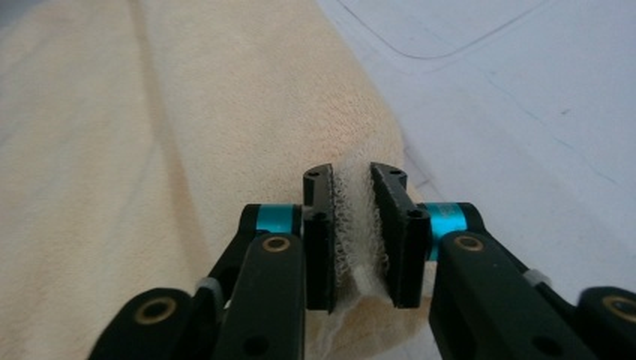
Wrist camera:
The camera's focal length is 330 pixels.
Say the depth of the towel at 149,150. About 190 mm.
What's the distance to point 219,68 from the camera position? About 195 mm.
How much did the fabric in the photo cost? The photo doesn't show a price, so I can't tell.
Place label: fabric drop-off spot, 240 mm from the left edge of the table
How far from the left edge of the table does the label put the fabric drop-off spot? The label puts it 240 mm from the left edge of the table.
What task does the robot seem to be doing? It seems to be gripping a piece of fabric by its edge, perhaps to move or fold it.
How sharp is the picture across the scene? It is somewhat soft and grainy, with the closest parts at the bottom corners looking blurry.
